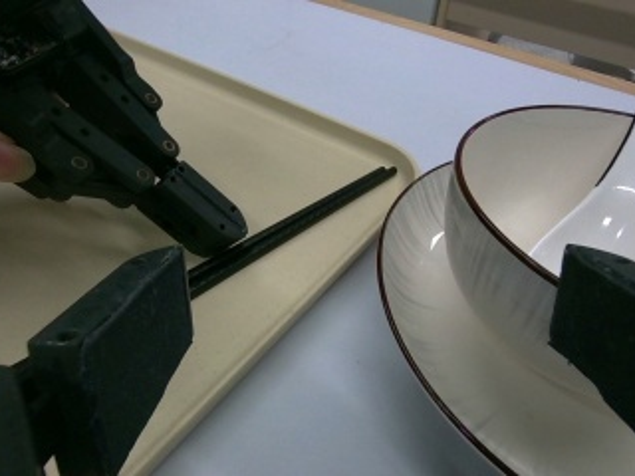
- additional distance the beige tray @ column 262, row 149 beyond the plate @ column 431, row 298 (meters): 0.087
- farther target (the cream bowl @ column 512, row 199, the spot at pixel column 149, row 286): cream bowl @ column 512, row 199
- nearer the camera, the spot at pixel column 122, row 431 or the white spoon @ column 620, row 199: spot at pixel column 122, row 431
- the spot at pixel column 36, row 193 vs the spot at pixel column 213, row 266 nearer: spot at pixel column 36, row 193
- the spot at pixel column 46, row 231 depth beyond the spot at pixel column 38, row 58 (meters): 0.056
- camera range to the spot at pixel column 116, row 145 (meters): 0.158
